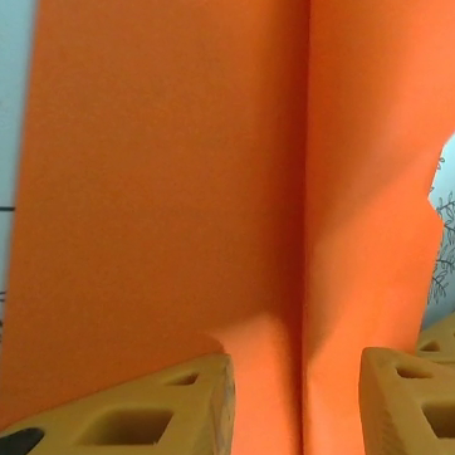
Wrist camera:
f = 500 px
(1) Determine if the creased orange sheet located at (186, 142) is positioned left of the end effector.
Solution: Yes
